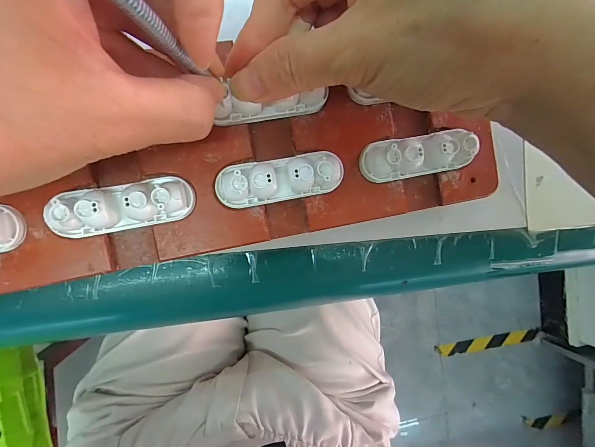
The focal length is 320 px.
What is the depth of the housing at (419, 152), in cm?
16.0
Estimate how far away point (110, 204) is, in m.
0.133
